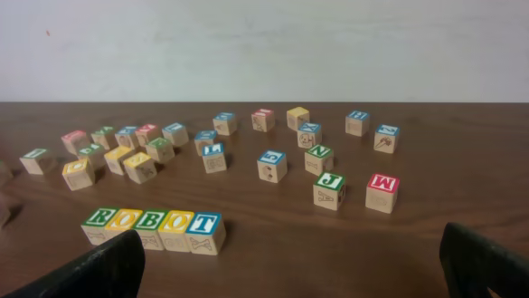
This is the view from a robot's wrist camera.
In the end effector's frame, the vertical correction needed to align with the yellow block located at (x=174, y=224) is 127 millimeters down.
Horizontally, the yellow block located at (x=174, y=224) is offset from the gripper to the left.
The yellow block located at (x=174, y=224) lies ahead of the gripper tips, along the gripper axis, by 170 millimeters.
